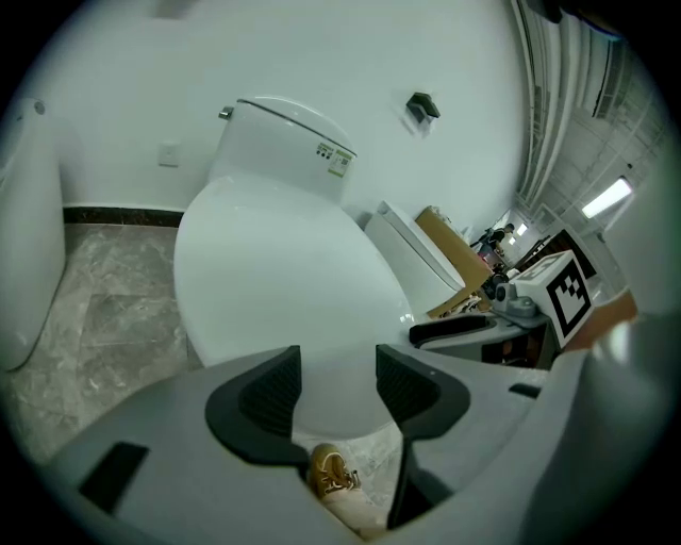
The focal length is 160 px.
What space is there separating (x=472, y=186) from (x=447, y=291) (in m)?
1.661

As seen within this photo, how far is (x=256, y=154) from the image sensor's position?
0.323 metres

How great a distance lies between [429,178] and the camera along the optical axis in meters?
1.083

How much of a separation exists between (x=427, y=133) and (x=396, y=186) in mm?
414

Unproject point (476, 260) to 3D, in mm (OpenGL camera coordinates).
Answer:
(1097, 64, -1050)

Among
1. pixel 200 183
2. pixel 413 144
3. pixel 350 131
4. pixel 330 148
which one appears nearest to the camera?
pixel 330 148

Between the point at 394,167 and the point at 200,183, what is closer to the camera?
the point at 200,183

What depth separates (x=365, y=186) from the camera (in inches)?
36.51

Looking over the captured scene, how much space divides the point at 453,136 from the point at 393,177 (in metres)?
0.617

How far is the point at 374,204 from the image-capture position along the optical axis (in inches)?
42.37

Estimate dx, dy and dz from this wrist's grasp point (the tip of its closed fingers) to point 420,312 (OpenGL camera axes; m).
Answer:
(0.475, -0.206, -0.755)

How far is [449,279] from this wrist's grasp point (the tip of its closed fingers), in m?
0.750

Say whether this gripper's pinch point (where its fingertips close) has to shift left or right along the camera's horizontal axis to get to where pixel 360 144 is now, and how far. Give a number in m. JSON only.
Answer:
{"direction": "right", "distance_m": 0.104}

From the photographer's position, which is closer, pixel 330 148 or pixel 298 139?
pixel 298 139

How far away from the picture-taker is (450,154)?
95.6cm

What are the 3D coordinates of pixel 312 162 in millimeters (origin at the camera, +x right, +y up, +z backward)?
(-74, 300, -403)

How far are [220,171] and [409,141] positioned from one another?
1.004m

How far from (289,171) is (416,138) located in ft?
2.945

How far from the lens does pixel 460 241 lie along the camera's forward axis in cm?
114.5

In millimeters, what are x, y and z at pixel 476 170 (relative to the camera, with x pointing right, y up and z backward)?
(1453, 1031, -1228)

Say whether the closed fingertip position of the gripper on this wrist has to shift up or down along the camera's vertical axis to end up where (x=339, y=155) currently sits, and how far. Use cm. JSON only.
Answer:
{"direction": "up", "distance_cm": 38.6}

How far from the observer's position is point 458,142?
34.42 inches

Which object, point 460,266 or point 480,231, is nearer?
point 460,266

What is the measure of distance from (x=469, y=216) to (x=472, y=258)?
1531mm

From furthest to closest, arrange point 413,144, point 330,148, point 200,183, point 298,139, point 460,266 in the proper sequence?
point 460,266 → point 413,144 → point 200,183 → point 330,148 → point 298,139

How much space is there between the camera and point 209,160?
18.37 inches

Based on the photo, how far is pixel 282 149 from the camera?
1.134ft
